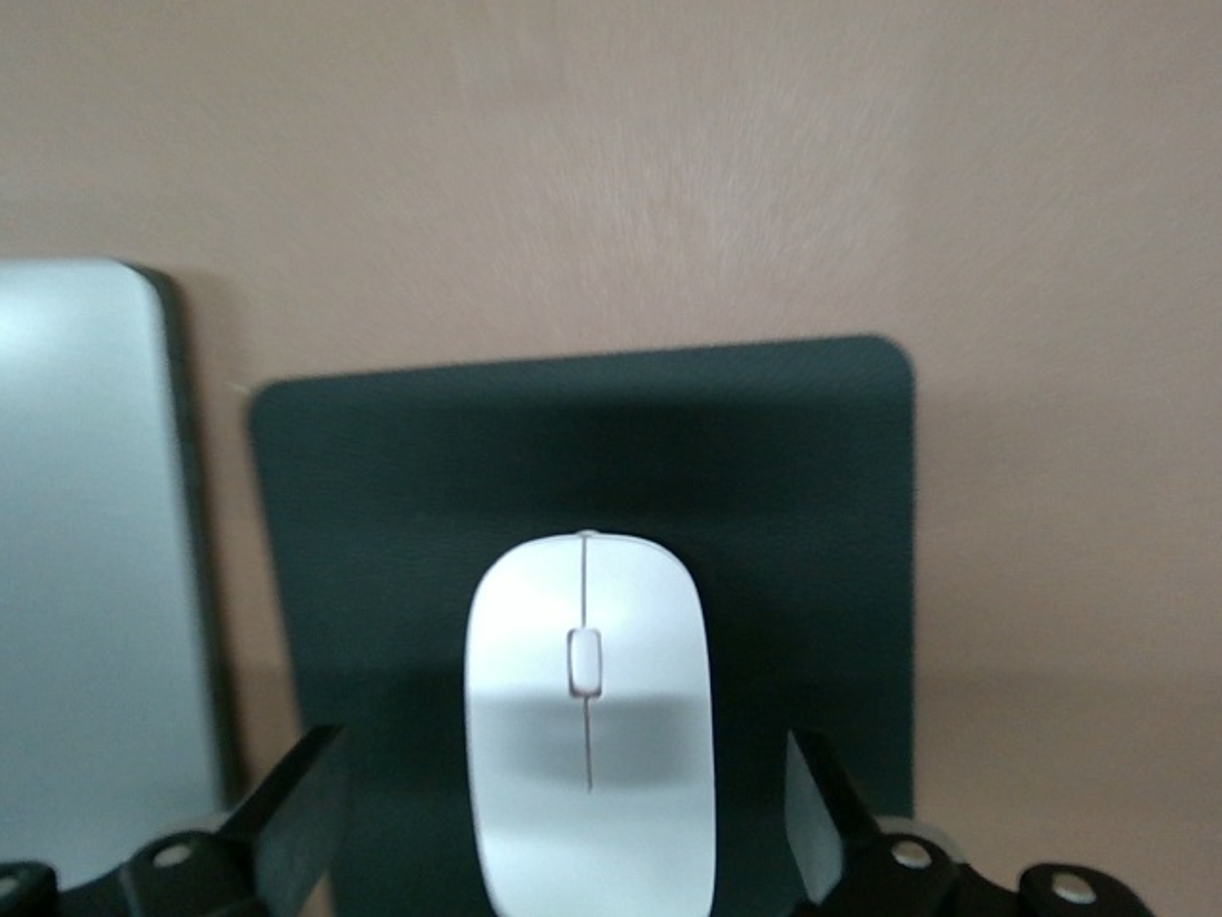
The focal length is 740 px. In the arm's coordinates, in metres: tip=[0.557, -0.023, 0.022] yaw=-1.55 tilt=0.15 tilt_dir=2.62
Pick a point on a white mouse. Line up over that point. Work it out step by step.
White mouse: pixel (589, 726)
Going straight down, the gripper lands at: (576, 723)
Error right in the picture ~ 0.003 m
Error up in the picture ~ -0.001 m
Picture right, in the arm's axes = (cos(yaw), sin(yaw)) = (cos(-1.55), sin(-1.55)) = (0.021, -1.000)
Picture up, in the arm's axes = (-sin(yaw), cos(yaw)) = (1.000, 0.021)
Move = error right * picture right + error up * picture up = 0.003 * (0.021, -1.000) + (-0.001) * (1.000, 0.021) = (-0.001, -0.003) m
Goal = tip + move = (0.557, -0.023) + (-0.001, -0.003) = (0.556, -0.026) m
Length of the move = sqrt((-0.001)**2 + (-0.003)**2) = 0.003 m
Lined up already (within 0.02 m)? 0.003 < 0.02, so yes
